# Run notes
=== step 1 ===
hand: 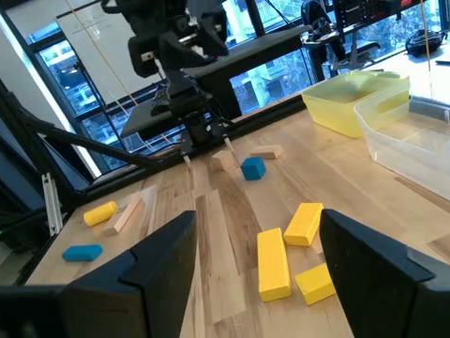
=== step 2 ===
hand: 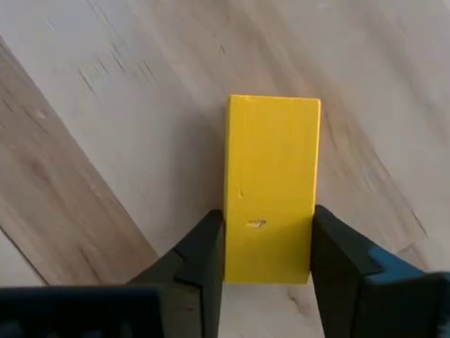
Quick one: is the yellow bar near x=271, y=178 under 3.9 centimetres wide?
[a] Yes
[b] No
[a] Yes
